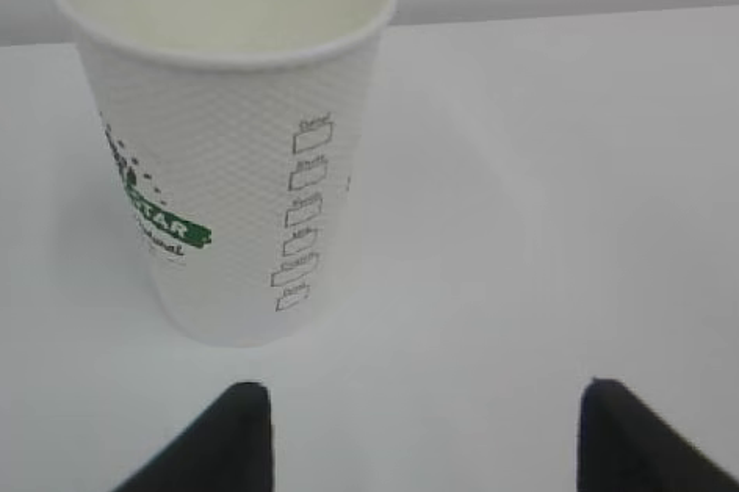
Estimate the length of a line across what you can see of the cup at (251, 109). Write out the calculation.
Actual size ≈ 7.3 cm
Opposite edges: (113, 159), (373, 66)
Size in the image = √((373 - 113)² + (159 - 66)²) = 276 px
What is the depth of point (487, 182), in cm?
33.4
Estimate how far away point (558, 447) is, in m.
0.24
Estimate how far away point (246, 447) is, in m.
0.10
